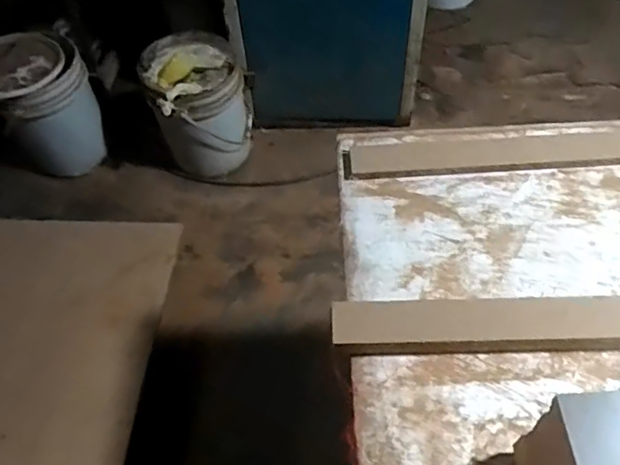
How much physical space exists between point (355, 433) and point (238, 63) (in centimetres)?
127.5

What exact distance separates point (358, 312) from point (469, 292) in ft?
0.462

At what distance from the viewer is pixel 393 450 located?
1.992ft

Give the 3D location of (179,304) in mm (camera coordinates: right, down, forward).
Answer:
(-350, 193, 1555)

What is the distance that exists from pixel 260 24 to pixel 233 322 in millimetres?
816

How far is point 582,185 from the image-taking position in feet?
2.588

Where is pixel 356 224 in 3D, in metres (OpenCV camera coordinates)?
(0.063, -0.011, 0.774)

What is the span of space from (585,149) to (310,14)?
85.8 centimetres

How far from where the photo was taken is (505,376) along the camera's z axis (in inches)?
25.55

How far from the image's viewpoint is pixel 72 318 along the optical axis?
1493mm

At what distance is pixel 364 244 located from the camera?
761 millimetres

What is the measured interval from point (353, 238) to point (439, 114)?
1.413m

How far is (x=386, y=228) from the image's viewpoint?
0.771 metres

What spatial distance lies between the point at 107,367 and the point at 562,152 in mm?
1234

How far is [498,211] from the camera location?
770 millimetres

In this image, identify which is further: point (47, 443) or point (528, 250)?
point (47, 443)

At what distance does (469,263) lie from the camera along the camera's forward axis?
729mm

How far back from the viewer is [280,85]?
170.3 centimetres

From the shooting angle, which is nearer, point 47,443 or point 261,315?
point 47,443

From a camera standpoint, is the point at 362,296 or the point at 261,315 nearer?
the point at 362,296

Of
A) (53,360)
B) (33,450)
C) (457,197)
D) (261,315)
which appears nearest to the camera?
(457,197)

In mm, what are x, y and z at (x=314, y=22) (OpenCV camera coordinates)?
(12, -527, 1450)

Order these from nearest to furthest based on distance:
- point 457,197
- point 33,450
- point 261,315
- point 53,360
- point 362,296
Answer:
point 362,296, point 457,197, point 33,450, point 53,360, point 261,315
